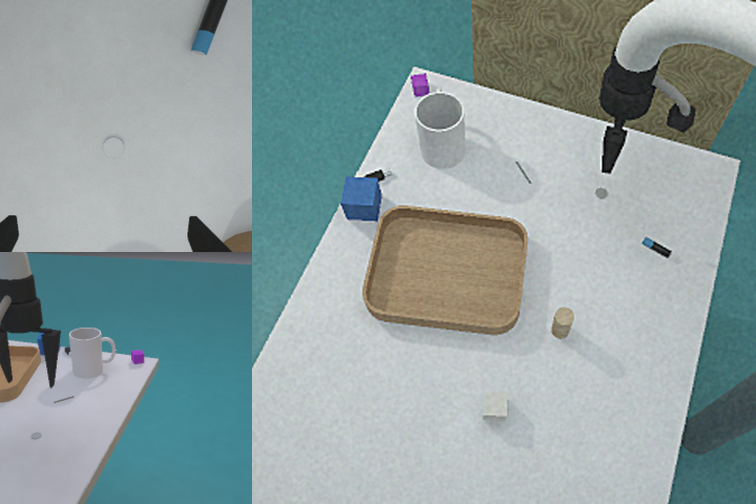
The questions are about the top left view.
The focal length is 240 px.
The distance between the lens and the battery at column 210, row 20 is 20.7cm.
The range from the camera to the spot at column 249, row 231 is 26.8cm.
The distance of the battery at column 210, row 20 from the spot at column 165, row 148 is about 11.9cm.
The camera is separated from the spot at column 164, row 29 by 22.0cm.
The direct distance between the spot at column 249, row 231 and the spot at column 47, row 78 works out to 26.7cm.
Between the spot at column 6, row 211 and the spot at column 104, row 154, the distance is 12.5cm.
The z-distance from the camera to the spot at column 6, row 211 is 25.0cm.
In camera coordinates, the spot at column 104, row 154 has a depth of 24.1cm.
